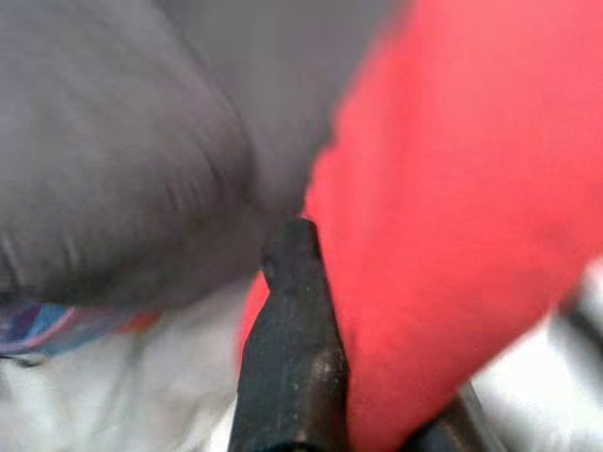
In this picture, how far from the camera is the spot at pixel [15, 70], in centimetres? ~29.7 centimetres
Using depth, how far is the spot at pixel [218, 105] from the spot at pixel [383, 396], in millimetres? ~368 millimetres
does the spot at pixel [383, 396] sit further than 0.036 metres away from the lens Yes
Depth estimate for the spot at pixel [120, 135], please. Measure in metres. ~0.283 metres
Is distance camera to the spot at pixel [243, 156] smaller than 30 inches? Yes
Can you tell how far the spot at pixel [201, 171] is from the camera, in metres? ~0.307 metres
